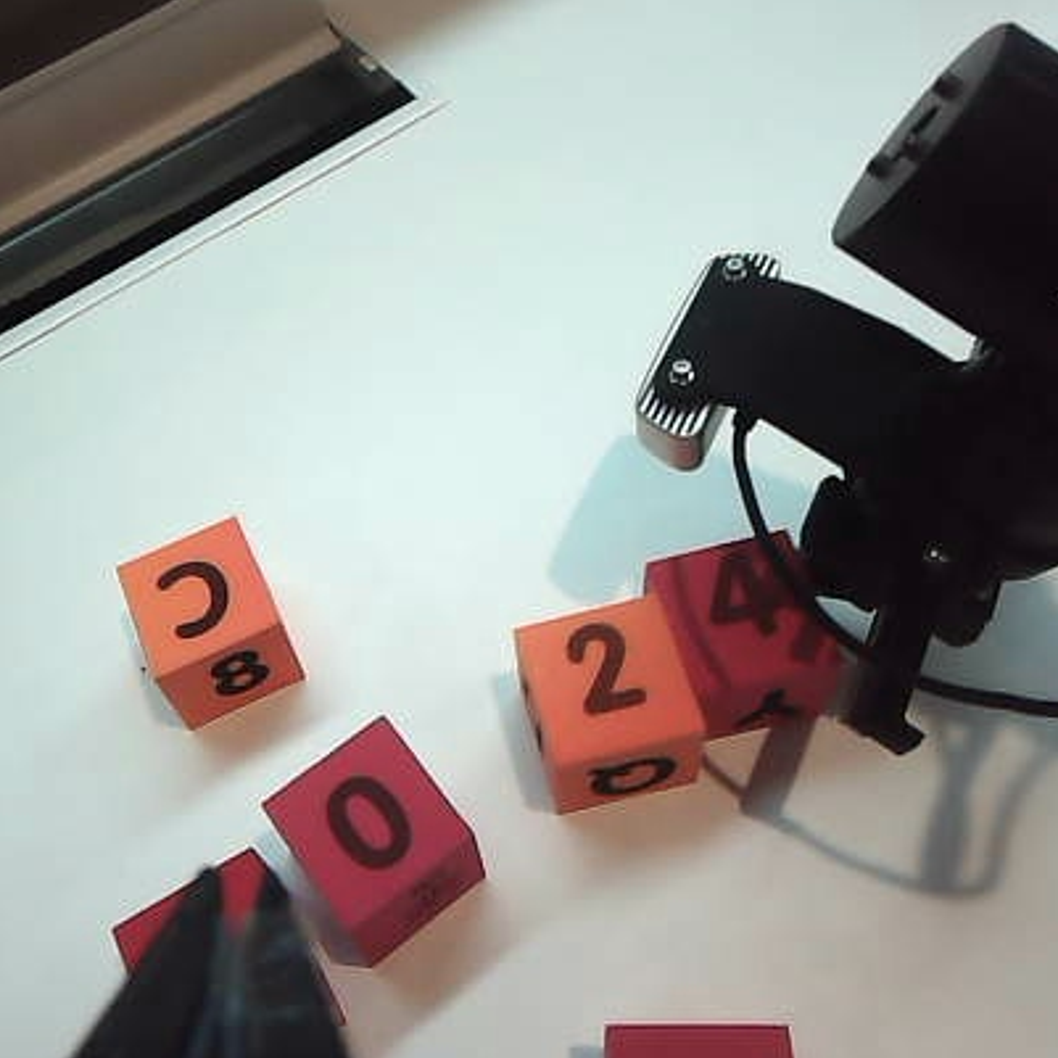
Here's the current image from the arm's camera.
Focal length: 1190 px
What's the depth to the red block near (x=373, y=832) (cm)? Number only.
38.4
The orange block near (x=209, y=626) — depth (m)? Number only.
0.435
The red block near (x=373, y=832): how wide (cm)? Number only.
4.9
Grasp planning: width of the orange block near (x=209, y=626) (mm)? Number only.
49
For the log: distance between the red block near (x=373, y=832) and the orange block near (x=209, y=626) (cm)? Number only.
9.7
